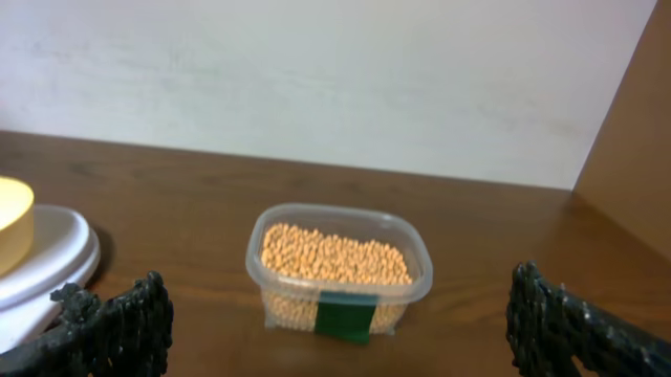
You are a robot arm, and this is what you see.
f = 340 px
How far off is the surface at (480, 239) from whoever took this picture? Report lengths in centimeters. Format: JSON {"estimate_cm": 47.2}
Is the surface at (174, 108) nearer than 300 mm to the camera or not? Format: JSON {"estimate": false}
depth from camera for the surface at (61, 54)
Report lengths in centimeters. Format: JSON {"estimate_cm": 52.9}
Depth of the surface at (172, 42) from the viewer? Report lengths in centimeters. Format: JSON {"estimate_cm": 52.8}
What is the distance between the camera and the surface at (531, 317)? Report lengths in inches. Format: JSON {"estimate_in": 3.1}
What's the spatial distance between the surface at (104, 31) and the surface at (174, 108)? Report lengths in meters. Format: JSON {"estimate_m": 0.145}
